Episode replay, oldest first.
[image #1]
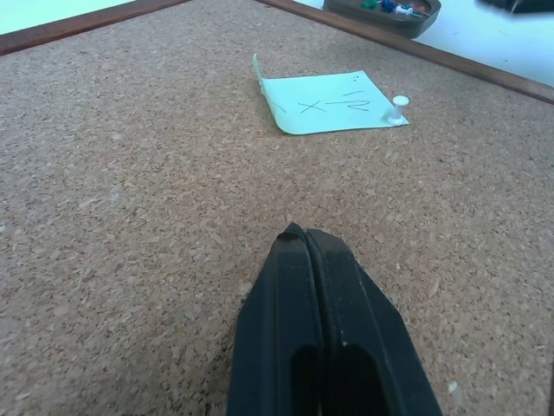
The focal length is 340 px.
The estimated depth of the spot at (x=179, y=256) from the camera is 4 inches.
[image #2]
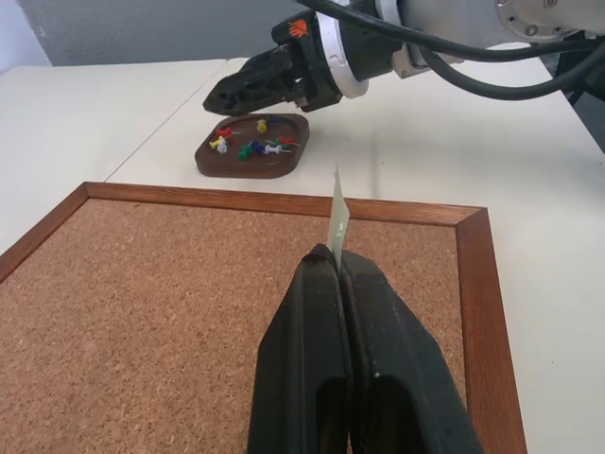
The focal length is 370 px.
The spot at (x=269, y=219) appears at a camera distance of 9 inches.
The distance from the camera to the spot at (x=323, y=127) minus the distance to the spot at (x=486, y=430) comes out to 8 inches.
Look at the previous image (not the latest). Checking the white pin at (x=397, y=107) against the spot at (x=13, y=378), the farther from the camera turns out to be the white pin at (x=397, y=107).
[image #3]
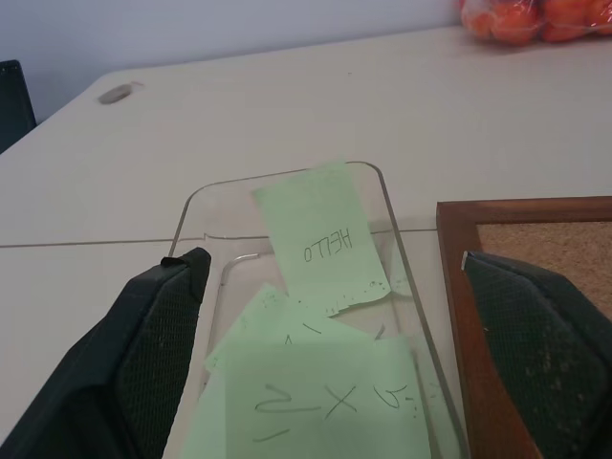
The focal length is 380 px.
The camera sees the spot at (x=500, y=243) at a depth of 8 inches.
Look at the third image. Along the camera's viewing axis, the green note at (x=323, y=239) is 8 inches out.
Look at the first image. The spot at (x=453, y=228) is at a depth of 5 inches.
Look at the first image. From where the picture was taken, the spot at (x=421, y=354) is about 4 inches away.
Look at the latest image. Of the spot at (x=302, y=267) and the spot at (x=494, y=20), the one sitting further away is the spot at (x=494, y=20).
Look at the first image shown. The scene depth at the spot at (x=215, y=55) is 7 inches.
